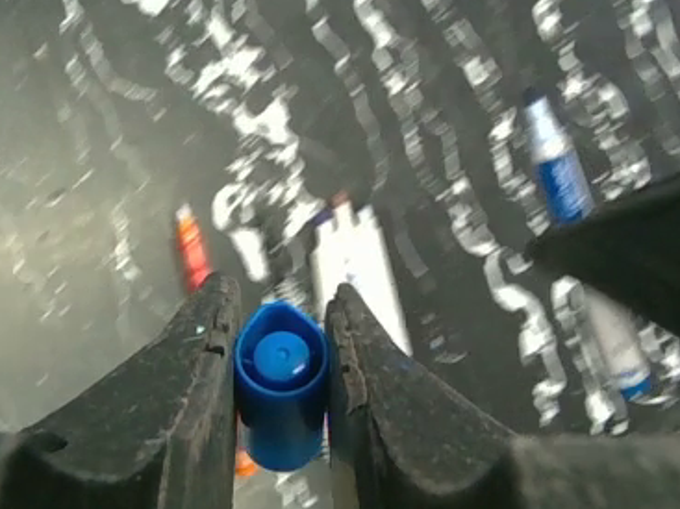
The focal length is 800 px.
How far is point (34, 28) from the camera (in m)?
0.36
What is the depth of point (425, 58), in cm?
47.5
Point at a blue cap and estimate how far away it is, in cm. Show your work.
Position in the image: (278, 350)
Endpoints: (281, 302), (281, 471)
Size in the image = 471 - 302 = 169 px
True size: about 2.7 cm
Depth = focal length * true size / size in the image = 800 * 2.7 / 169 = 12.8 cm
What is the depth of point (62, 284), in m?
0.33
